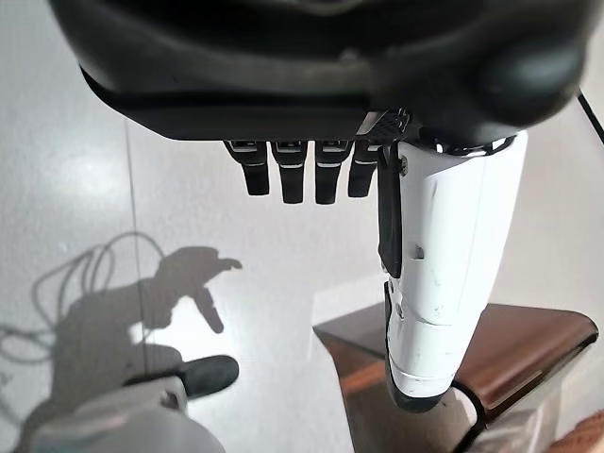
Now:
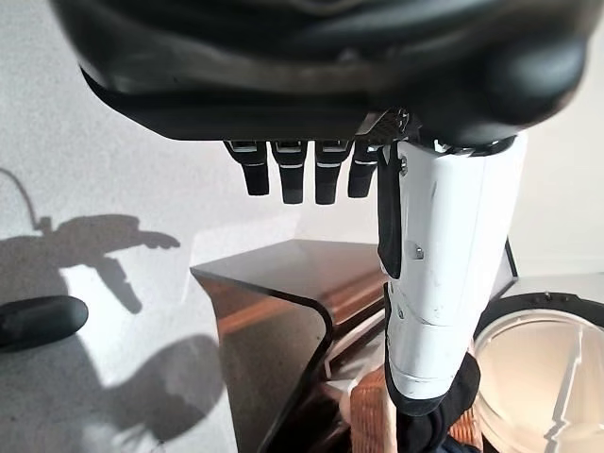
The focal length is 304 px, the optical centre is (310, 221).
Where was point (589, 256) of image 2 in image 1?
out of view
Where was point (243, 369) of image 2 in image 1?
[368, 430]
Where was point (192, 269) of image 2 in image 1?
[315, 328]
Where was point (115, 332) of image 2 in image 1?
[257, 388]
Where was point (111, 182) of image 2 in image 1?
[248, 255]
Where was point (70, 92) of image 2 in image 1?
[216, 188]
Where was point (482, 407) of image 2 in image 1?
out of view
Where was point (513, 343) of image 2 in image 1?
out of view
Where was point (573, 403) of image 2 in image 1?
out of view
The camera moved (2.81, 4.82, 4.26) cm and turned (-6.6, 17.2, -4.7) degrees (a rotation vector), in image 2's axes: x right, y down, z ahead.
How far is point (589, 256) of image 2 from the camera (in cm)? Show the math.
In image 1: out of view, so can't triangulate
Depth by eye ≈ 162.4 cm
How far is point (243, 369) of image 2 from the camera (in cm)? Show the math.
In image 1: (368, 430)
Lens distortion: small
Corrected for the turn = (368, 430) rotated by (6.6, -17.2, 4.7) degrees = (260, 381)
Disparity in x = 260 - 243 = 17 px
Pixels from centre = 260 - 310 = -50 px
Depth = (focal length * move right - pixels from centre * move ahead) / disparity = (304 * 2.81 - (-50) * 4.26) / 17 = (854.24 - (-213)) / 17 = 1067.24 / 17 = 62.8 cm
